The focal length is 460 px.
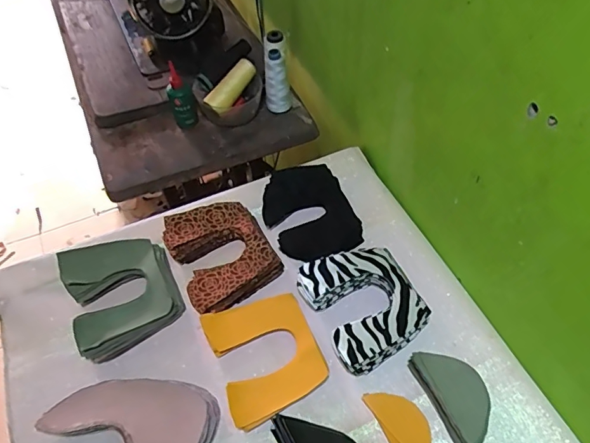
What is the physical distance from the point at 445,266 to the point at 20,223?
1677 millimetres

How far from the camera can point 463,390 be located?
51.7 cm

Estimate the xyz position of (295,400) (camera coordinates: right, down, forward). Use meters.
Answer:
(0.001, 0.215, 0.542)

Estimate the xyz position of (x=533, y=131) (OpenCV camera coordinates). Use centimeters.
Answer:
(23.0, -8.6, 44.3)

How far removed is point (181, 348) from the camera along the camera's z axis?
616 mm

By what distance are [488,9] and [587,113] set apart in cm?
14.5

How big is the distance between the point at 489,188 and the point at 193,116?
0.56m

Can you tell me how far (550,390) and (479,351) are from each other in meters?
0.09

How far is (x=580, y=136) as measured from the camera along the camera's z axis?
15.44 inches

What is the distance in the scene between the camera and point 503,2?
17.06 inches

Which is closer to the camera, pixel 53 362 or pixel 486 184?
pixel 486 184

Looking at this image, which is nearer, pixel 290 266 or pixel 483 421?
pixel 483 421

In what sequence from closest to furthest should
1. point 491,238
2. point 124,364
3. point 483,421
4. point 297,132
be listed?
point 483,421, point 491,238, point 124,364, point 297,132

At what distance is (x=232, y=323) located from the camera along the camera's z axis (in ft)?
1.98

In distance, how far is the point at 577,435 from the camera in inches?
19.78

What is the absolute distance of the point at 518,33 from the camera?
42.6cm

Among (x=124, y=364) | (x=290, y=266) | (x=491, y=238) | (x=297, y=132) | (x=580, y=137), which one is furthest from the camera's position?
(x=297, y=132)

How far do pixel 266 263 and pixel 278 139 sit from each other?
302 millimetres

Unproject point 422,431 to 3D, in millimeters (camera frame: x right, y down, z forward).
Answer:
(150, 247, 520)

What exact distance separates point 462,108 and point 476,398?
0.33m

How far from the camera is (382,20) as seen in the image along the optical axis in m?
0.64

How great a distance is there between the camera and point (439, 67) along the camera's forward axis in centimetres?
54.0

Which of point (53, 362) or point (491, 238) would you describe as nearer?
point (491, 238)
